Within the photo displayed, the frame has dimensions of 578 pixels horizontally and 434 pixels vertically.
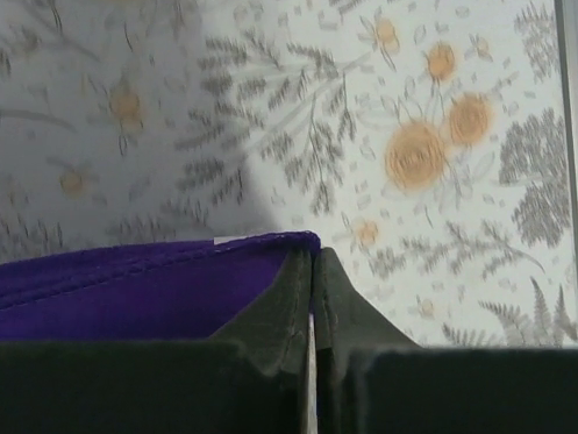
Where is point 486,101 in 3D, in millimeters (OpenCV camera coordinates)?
(118, -69, 293)

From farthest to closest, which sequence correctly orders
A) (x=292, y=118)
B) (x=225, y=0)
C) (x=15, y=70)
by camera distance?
(x=292, y=118) → (x=225, y=0) → (x=15, y=70)

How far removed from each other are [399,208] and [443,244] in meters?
0.040

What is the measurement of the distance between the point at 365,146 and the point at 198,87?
9.4 cm

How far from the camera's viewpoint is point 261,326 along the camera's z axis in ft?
0.288

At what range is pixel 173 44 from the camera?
0.234 metres

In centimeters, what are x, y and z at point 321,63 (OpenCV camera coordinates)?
(1.7, -7.9, 25.7)

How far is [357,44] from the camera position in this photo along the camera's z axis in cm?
26.1

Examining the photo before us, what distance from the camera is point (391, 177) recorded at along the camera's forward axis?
28.2 centimetres

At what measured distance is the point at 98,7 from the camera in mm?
221

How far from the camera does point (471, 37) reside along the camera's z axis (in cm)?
28.2

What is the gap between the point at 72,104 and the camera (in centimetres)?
22.6

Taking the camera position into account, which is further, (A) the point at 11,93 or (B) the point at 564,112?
(B) the point at 564,112

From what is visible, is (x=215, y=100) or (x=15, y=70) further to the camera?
(x=215, y=100)

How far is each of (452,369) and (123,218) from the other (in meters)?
0.228

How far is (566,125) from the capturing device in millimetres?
320

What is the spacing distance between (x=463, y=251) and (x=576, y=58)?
147 millimetres

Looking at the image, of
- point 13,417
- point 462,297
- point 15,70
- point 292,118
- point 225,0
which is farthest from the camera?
point 462,297

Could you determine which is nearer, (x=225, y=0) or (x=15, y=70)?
(x=15, y=70)

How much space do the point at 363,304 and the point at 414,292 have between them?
214mm

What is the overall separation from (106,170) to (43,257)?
0.152 ft

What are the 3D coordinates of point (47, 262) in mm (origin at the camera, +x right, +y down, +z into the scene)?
(-101, 19, 217)

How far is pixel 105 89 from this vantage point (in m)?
0.229
